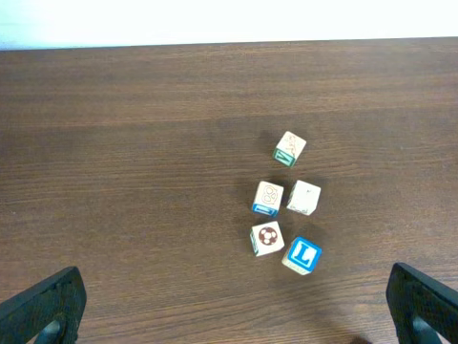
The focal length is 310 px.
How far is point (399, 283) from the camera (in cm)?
8.9
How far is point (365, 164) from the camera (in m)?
0.435
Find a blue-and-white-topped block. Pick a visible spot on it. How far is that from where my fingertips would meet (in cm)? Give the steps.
Where the fingertips would meet: pixel (235, 282), depth ~ 9.5 cm
Blue-and-white-topped block: pixel (301, 256), depth ~ 34.4 cm
Forward = object depth - fingertip depth = 34.4 - 9.5 = 24.9 cm
Right of the fingertips ~ 7.1 cm
Down from the fingertips ~ 5.9 cm
Distance = sqrt(forward**2 + right**2 + down**2) = sqrt(24.9**2 + 7.1**2 + 5.9**2) = 26.6 cm
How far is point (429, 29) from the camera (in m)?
0.540
